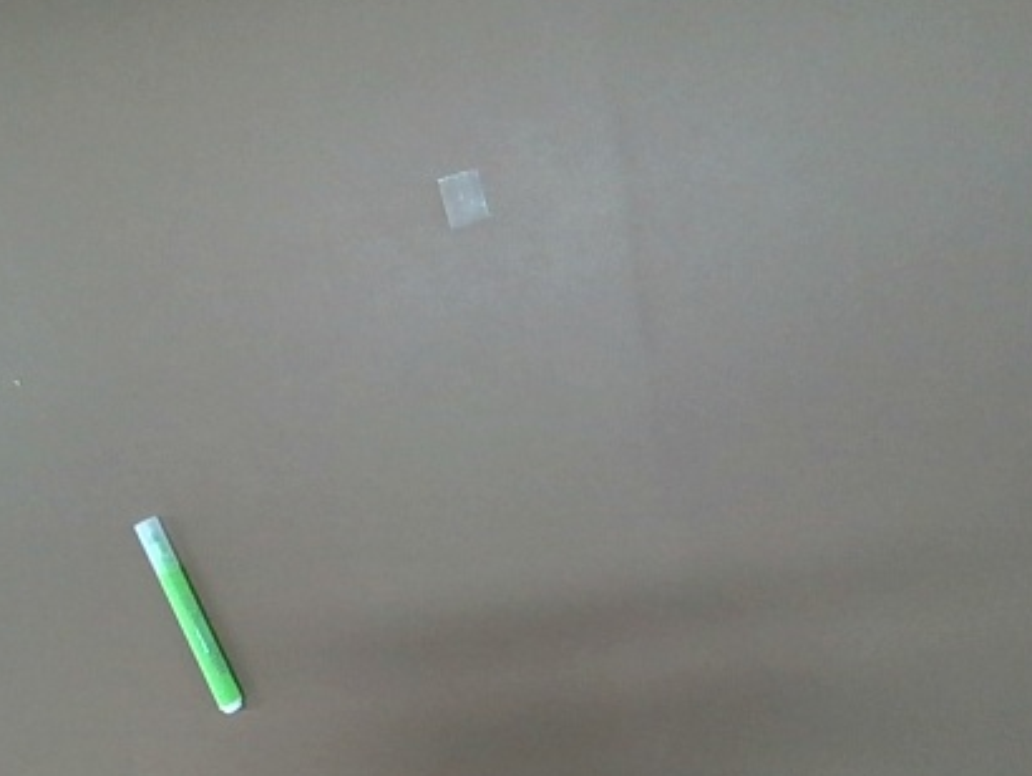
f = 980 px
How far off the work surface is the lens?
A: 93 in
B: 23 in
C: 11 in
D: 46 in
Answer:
B
